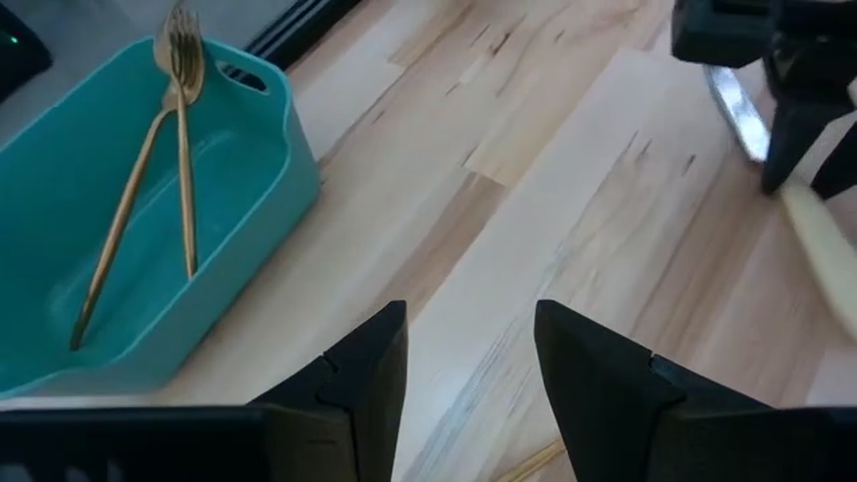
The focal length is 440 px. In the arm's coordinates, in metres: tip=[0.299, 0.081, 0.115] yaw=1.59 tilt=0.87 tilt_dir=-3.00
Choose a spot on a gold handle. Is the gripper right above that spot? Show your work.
Gold handle: at (126, 205)
Where the gripper would land: (489, 405)
Gap right in the picture ≈ -0.210 m
Gap up in the picture ≈ 0.112 m
Picture right, in the arm's axes = (cos(yaw), sin(yaw)) = (cos(1.59), sin(1.59)) = (-0.019, 1.000)
Picture up, in the arm's axes = (-sin(yaw), cos(yaw)) = (-1.000, -0.019)
Move = gap right · picture right + gap up · picture up = -0.210 · (-0.019, 1.000) + 0.112 · (-1.000, -0.019) = (-0.108, -0.212) m
Target = tip + move = (0.299, 0.081) + (-0.108, -0.212) = (0.191, -0.131) m
Distance to move = √((-0.108)² + (-0.212)²) = 0.238 m
Lined up (within 0.02 m)? 0.238 ≥ 0.02, so no
